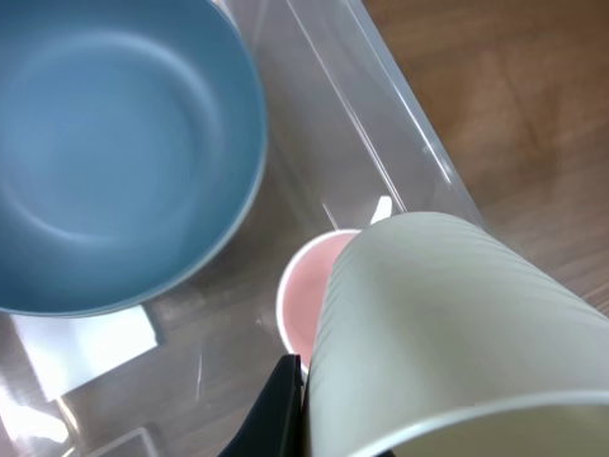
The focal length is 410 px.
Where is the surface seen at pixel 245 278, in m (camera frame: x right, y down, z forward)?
(-0.040, 0.034, 0.282)

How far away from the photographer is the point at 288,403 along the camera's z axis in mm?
70

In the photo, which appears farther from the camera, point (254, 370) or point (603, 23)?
point (603, 23)

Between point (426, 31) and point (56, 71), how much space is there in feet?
0.930

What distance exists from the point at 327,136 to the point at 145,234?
0.150 meters

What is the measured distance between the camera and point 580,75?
362 millimetres

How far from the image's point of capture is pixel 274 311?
280mm

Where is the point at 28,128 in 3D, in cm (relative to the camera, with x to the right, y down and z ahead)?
(-16.9, -6.1, 25.3)

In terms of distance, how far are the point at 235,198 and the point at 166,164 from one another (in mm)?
62

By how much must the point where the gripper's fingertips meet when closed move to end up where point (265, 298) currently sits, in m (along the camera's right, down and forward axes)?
(-0.027, 0.014, 0.186)

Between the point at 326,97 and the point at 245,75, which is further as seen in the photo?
the point at 326,97

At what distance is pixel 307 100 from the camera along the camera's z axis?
31.8 cm

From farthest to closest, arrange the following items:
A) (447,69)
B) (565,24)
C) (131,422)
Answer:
(565,24) → (447,69) → (131,422)

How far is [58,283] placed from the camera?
229mm

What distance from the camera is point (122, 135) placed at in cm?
26.2

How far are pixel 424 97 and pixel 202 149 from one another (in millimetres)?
187

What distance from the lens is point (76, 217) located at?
0.828ft

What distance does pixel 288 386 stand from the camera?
0.249ft

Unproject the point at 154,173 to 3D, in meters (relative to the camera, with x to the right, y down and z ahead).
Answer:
(-0.095, -0.035, 0.262)

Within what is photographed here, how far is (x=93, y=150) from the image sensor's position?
259 millimetres

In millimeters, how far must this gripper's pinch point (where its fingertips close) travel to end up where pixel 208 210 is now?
172

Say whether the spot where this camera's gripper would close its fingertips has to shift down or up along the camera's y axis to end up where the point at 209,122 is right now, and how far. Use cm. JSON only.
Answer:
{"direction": "up", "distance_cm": 10.0}

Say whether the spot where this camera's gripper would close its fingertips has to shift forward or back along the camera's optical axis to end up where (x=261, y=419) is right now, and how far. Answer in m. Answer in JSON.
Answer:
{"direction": "back", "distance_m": 0.031}

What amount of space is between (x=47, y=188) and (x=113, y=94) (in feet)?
0.233

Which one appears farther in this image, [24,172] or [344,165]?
[344,165]

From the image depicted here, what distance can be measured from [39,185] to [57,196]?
0.012 m

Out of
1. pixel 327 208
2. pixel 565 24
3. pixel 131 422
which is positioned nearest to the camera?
pixel 131 422
